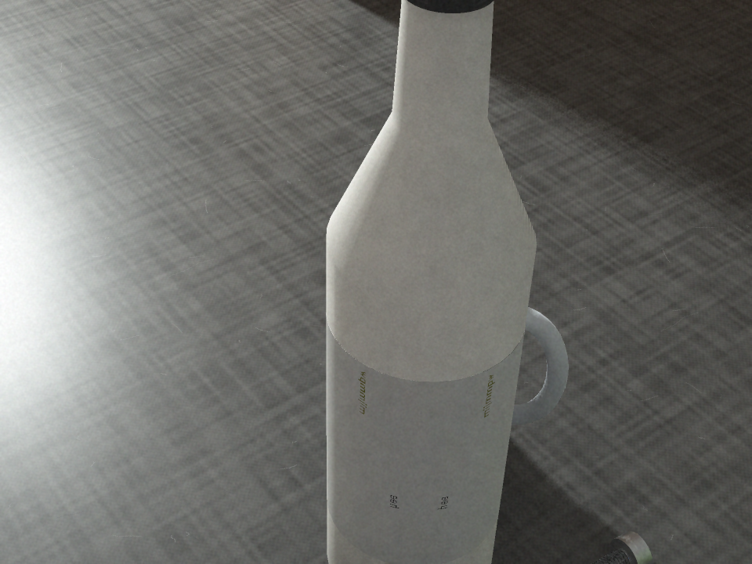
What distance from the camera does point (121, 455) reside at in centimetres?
60.4

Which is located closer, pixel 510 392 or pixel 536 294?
pixel 510 392

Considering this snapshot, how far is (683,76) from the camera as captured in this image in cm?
88.4

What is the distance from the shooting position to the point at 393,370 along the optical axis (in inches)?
17.26

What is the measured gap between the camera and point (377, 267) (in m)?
0.417

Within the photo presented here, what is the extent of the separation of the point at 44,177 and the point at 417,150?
436mm

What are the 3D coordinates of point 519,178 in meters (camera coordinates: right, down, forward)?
(0.092, -0.066, 0.786)

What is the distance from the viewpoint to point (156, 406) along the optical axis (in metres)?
0.629

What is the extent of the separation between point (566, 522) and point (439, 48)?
0.284m

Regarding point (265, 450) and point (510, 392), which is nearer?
point (510, 392)

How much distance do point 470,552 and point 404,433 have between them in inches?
3.48

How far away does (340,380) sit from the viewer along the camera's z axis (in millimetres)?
463

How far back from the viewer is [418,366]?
43.4 cm

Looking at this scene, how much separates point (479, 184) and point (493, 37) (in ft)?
1.761

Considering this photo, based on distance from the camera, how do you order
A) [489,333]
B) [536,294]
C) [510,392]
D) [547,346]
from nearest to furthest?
[489,333] → [510,392] → [547,346] → [536,294]

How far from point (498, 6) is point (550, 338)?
0.470 m

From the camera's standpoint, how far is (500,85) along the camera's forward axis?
869mm

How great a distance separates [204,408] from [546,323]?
18.8 centimetres

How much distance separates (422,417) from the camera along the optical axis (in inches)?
17.75

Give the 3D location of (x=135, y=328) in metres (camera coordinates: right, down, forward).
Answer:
(-0.132, 0.026, 0.673)

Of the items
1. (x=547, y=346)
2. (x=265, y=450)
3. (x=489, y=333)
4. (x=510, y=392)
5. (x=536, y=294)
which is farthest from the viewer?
(x=536, y=294)

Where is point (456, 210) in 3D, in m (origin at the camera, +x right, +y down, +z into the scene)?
(0.026, -0.024, 0.405)

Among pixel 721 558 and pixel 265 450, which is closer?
pixel 721 558
